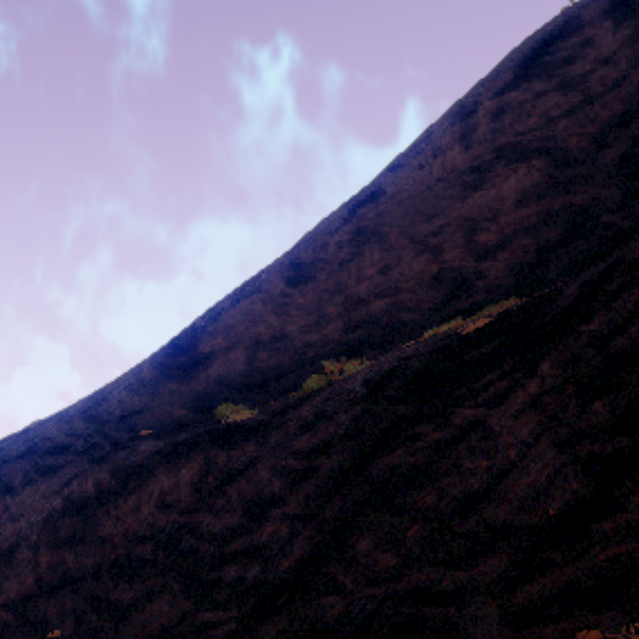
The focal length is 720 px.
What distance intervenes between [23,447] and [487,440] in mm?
11230

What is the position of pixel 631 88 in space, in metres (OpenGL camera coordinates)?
(4.84, 3.74, -12.36)

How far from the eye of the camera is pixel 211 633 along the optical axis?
24.2 feet

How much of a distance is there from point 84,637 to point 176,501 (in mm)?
2232

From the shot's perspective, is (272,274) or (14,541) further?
(272,274)

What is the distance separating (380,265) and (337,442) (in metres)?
6.08

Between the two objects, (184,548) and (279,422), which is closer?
(184,548)

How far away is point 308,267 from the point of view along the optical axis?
15.7 metres

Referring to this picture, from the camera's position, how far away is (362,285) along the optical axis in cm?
1431

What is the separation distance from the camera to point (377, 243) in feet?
48.5

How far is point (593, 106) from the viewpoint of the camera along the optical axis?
12.9 metres

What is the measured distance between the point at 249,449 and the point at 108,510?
2.54 m

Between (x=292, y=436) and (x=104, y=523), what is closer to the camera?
(x=292, y=436)

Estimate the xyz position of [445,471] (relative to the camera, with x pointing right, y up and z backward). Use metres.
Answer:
(1.07, -1.37, -6.97)

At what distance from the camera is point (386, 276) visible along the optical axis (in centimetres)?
1404

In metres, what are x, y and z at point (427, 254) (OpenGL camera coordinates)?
(1.84, 1.22, -13.61)

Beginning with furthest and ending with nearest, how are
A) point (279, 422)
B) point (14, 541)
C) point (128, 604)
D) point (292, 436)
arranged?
point (14, 541)
point (279, 422)
point (292, 436)
point (128, 604)

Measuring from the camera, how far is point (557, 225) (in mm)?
11957

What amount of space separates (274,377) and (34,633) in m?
6.06

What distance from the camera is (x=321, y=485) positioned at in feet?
27.5

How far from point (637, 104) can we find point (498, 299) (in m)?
3.84

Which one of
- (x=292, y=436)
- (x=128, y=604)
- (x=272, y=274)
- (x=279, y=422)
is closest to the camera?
(x=128, y=604)

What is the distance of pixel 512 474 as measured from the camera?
6.23 meters
